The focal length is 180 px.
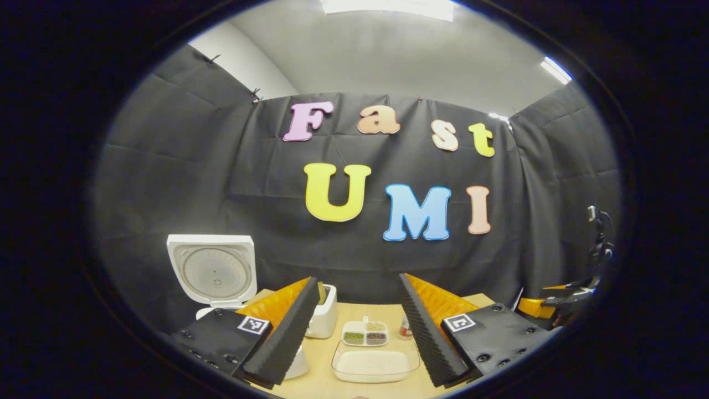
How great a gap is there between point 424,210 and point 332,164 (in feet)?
1.830

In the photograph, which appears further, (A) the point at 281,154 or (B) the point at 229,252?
(A) the point at 281,154

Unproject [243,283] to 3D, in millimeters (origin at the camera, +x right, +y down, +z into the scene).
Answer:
(-334, 276, 397)

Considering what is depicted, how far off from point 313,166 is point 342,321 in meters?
0.861

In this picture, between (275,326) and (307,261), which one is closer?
(275,326)

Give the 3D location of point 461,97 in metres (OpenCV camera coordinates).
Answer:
(1.479, -1.652, 1.716)

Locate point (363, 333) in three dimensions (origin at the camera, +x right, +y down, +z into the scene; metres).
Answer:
(0.031, 0.549, 0.480)

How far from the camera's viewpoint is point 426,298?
0.097 meters

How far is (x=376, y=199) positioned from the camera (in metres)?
0.893

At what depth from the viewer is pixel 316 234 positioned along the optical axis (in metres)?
0.885

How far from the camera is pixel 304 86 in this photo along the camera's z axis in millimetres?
2137

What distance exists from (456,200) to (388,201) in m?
0.398

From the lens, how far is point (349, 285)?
85.8 cm

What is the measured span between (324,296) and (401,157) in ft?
2.771

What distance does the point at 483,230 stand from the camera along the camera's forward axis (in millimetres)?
834

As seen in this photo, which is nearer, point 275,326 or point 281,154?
point 275,326

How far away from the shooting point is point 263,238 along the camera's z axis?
0.884 m

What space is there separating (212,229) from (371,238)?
3.025ft

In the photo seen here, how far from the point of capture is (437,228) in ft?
2.811

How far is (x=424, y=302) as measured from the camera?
0.301ft

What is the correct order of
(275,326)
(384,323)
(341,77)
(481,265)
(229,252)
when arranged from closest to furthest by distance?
1. (275,326)
2. (229,252)
3. (384,323)
4. (481,265)
5. (341,77)

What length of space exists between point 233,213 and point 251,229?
6.86 inches

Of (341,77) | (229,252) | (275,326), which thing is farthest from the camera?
(341,77)
